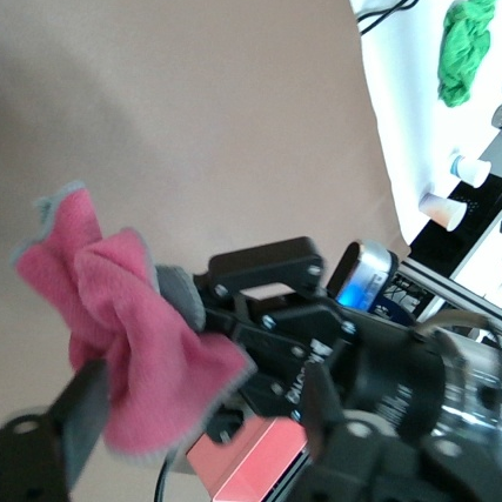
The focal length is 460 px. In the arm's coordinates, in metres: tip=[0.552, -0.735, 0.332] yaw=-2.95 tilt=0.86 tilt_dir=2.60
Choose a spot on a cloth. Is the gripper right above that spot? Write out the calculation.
Cloth: at (131, 339)
Where the gripper would land: (142, 329)
Gap right in the image ≈ -0.005 m
Gap up in the image ≈ -0.005 m
Image right, in the arm's axes = (cos(yaw), sin(yaw)) = (cos(-2.95), sin(-2.95)) = (-0.982, -0.190)
Image up, in the arm's axes = (-sin(yaw), cos(yaw)) = (0.190, -0.982)
Move = gap right × image right + gap up × image up = -0.005 × (-0.982, -0.190) + (-0.005) × (0.190, -0.982) = (0.004, 0.006) m
Goal = tip + move = (0.552, -0.735) + (0.004, 0.006) = (0.556, -0.729) m
Length of the move = √(0.004² + 0.006²) = 0.007 m
Lined up (within 0.02 m)? 0.007 < 0.02, so yes
